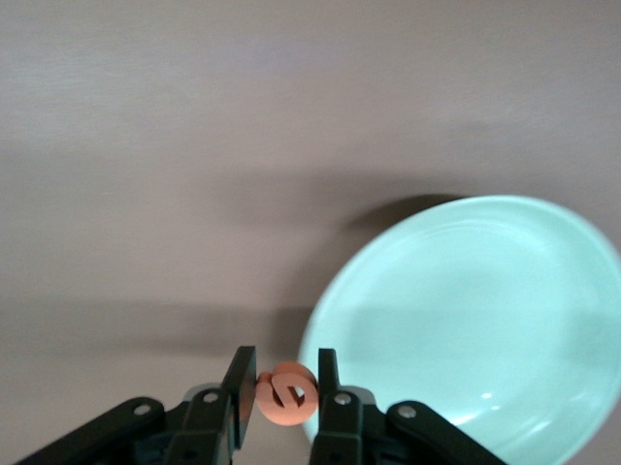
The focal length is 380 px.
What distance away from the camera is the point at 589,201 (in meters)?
0.23

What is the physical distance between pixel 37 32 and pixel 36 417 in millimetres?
210

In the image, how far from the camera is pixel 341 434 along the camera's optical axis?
0.10 m

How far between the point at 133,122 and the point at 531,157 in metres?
0.22

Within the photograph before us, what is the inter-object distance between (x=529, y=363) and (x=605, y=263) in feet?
0.26

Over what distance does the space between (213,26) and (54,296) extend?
166mm

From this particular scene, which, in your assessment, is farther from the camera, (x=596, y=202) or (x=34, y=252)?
(x=596, y=202)

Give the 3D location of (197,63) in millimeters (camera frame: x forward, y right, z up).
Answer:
(185, -57, 85)

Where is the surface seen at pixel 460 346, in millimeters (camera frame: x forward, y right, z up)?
(233, 92, -70)

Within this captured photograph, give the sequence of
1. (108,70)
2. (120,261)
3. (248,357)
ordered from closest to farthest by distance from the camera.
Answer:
(248,357), (108,70), (120,261)

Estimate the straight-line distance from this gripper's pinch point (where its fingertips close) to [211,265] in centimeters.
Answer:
7.7

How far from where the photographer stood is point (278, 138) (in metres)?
0.20

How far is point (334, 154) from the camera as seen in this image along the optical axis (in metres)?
0.20

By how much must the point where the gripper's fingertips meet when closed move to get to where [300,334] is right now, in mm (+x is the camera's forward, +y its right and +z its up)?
(61, 3, -1)

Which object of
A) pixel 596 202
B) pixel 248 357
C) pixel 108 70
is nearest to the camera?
pixel 248 357

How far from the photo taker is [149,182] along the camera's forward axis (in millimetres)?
196

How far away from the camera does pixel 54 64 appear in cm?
17.9

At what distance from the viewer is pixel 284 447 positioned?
0.24 meters

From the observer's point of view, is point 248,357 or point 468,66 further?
point 468,66

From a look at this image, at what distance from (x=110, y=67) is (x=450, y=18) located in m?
0.17

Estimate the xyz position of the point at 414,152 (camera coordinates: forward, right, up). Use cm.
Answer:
(20.7, 5.6, 4.5)

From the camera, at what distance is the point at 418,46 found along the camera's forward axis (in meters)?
0.20

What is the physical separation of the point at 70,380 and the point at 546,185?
0.30 meters

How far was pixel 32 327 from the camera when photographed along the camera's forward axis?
20.6cm

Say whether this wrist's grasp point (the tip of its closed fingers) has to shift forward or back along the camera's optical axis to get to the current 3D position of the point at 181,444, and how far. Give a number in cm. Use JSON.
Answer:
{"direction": "back", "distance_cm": 7.3}

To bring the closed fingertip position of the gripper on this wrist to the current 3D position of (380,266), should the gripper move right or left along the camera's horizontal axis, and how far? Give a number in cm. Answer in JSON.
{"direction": "right", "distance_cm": 4.8}

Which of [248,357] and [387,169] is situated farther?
[387,169]
